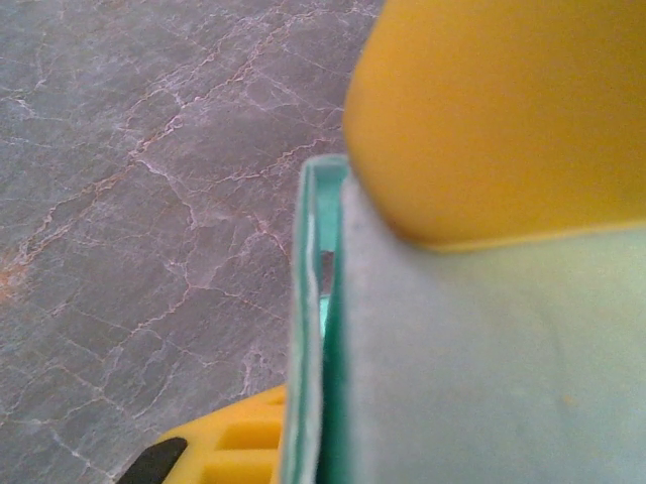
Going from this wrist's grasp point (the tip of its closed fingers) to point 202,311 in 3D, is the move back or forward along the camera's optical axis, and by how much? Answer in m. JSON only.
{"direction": "forward", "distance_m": 0.036}

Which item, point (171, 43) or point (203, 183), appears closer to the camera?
point (203, 183)

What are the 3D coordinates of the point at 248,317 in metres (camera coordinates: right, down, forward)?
(-0.023, 0.024, 0.130)

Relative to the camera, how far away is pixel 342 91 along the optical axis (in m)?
0.185

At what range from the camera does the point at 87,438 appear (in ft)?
0.358

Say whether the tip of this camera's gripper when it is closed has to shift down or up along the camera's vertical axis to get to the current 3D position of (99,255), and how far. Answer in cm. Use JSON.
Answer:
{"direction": "up", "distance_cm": 3.0}

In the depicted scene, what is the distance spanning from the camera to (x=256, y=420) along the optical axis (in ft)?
0.233

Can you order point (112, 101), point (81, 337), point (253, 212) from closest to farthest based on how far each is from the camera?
point (81, 337)
point (253, 212)
point (112, 101)

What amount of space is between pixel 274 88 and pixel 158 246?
9.2 cm

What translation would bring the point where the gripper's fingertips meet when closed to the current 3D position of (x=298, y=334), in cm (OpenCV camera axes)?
(-0.8, -0.5, 3.4)

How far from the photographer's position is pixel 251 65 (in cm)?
18.9

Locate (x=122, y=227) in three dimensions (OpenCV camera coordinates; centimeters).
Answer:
(-7.0, -0.6, 14.1)

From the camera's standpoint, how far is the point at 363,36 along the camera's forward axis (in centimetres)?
20.7

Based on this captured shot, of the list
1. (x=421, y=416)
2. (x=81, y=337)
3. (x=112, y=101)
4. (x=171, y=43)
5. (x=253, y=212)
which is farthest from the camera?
(x=171, y=43)

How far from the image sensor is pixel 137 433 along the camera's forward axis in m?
0.111

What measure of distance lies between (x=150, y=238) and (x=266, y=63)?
0.105 m

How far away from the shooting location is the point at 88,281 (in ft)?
0.428

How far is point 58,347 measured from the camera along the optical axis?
0.120 m

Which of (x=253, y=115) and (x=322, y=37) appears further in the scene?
(x=322, y=37)

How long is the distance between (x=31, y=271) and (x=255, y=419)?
0.346 ft

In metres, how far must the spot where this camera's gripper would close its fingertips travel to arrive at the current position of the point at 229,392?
0.038

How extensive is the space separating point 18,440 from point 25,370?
0.062 ft

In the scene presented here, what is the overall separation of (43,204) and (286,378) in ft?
0.354

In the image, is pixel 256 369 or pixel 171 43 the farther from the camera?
pixel 171 43

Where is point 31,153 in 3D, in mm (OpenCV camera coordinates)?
(-111, -35, 153)

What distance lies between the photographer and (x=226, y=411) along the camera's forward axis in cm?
7.3
